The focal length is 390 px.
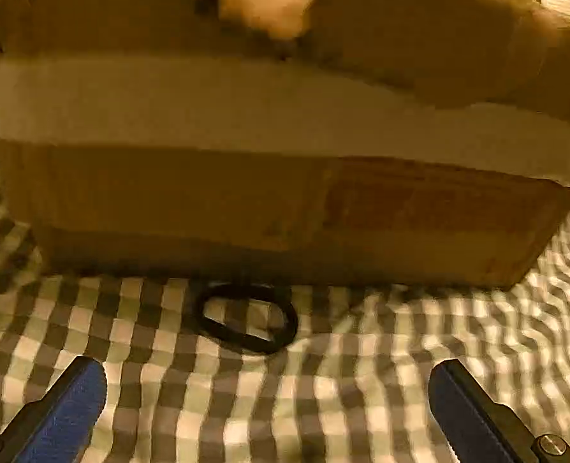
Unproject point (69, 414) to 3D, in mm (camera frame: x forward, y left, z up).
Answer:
(76, 52, -43)

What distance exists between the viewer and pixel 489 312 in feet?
0.645

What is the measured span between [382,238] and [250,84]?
0.089 metres

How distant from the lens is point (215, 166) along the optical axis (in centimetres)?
12.1

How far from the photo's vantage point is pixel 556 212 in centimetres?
16.0

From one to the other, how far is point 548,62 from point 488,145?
1.53 inches

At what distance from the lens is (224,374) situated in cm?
14.4

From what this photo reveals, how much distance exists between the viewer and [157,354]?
149mm

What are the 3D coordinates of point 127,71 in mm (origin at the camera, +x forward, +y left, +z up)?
(93, 42, 44)

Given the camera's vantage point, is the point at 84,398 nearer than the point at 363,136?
Yes

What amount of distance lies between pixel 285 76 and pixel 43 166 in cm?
8.5

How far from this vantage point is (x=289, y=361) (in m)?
0.150

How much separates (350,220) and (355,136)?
4.0 cm

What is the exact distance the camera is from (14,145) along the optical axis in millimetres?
106

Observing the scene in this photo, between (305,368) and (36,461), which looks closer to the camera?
(36,461)

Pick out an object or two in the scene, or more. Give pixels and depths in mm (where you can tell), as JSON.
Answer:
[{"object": "checked bedspread", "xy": [250, 450], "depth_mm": 124}, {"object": "black hair tie", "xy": [247, 316]}, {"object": "torn cardboard box", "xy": [282, 169], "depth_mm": 125}]

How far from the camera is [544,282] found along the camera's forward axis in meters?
0.226
